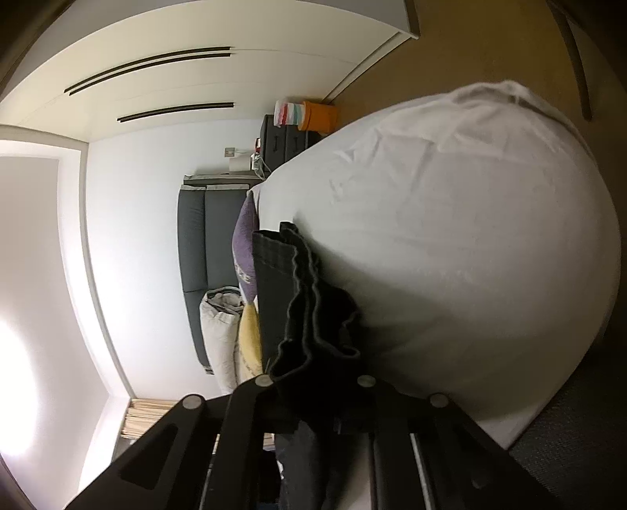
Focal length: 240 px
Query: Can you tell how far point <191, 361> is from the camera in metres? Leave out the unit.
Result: 2.36
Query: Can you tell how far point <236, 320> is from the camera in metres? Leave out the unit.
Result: 1.90
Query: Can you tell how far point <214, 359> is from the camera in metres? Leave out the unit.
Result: 1.92
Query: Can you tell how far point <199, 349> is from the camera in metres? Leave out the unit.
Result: 2.34
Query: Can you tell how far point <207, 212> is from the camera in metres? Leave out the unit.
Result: 2.01
